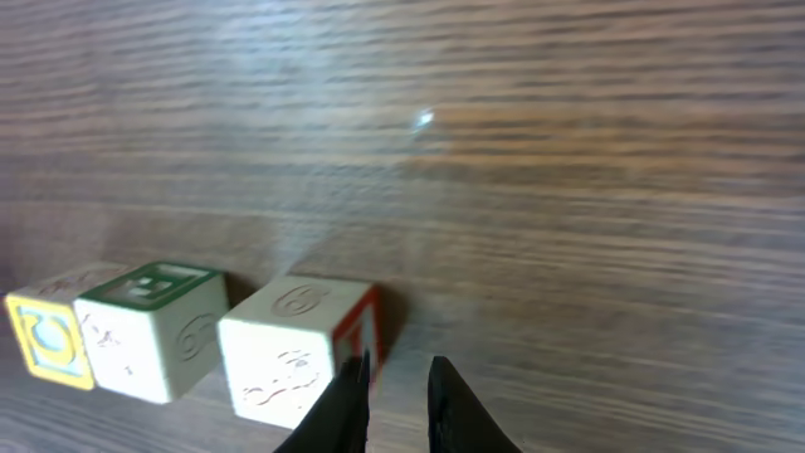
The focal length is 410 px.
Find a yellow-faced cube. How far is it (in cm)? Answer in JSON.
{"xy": [40, 302], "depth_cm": 12.1}
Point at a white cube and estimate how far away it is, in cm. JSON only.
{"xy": [303, 325], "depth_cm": 9.7}
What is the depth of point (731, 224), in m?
0.085
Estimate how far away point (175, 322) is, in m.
0.116
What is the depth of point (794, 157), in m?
0.079
